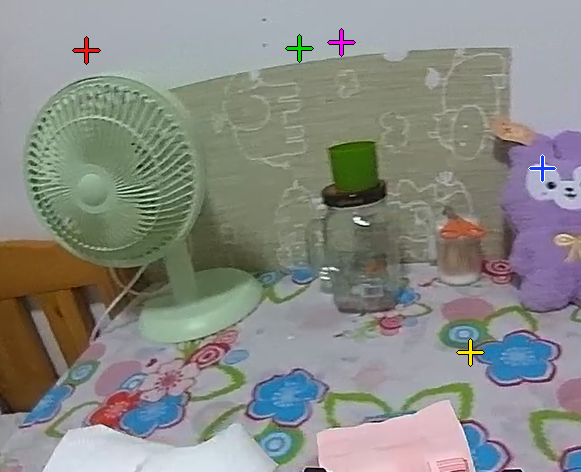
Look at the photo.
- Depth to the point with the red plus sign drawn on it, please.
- 28.1 inches
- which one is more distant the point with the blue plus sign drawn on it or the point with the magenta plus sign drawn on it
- The point with the magenta plus sign drawn on it
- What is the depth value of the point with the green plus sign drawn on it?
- 25.2 inches
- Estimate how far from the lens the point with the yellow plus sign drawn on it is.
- 18.2 inches
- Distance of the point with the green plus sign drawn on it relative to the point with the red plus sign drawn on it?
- 13.1 inches
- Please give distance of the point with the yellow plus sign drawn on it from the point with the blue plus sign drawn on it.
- 9.3 inches
